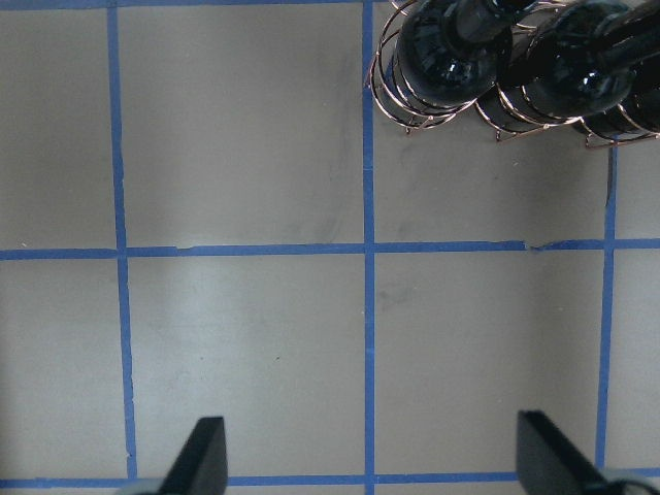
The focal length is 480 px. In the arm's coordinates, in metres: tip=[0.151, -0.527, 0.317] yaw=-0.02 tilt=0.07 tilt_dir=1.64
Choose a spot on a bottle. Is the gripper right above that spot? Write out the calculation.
Bottle: at (569, 72)
Going straight down, the gripper lands at: (347, 299)
Offset right in the image: about 0.137 m
Offset up in the image: about 0.163 m
Image right, in the arm's axes = (cos(yaw), sin(yaw)) = (cos(-0.02), sin(-0.02)) = (1.000, -0.020)
Image up, in the arm's axes = (-sin(yaw), cos(yaw)) = (0.020, 1.000)
Move = offset right * image right + offset up * image up = 0.137 * (1.000, -0.020) + 0.163 * (0.020, 1.000) = (0.140, 0.160) m
New position = tip + move = (0.151, -0.527) + (0.140, 0.160) = (0.291, -0.367) m
Distance to move = sqrt(0.140^2 + 0.160^2) = 0.213 m
Lined up (within 0.02 m)? 0.213 >= 0.02, so no
